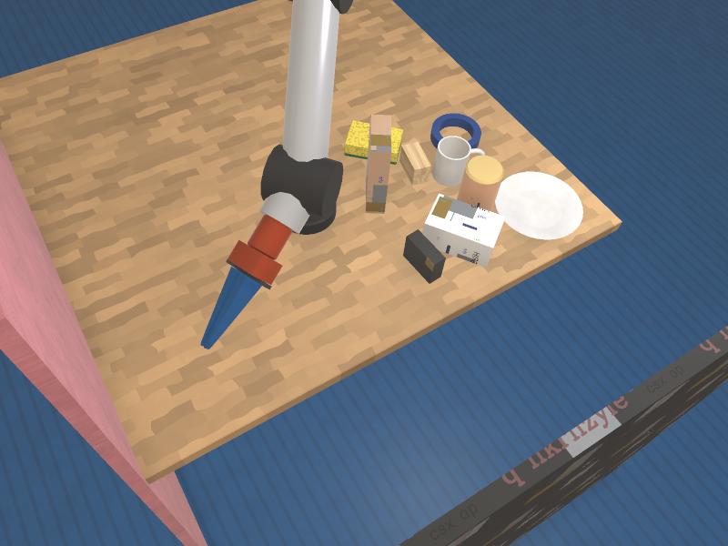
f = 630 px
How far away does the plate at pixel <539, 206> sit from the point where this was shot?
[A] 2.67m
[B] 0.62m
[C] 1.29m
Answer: C
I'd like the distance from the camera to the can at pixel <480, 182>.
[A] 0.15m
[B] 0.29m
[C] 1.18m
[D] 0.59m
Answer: C
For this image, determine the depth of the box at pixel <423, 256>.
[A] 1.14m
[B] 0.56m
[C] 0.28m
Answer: A
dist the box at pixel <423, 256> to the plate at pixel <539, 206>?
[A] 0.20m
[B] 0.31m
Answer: B
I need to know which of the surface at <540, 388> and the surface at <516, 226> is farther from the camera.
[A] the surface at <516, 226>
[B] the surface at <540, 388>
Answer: B
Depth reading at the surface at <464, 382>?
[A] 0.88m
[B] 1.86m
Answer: B
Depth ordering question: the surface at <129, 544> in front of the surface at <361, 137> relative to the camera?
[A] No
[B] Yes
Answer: A
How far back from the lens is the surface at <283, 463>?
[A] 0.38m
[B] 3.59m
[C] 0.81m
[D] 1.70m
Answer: D
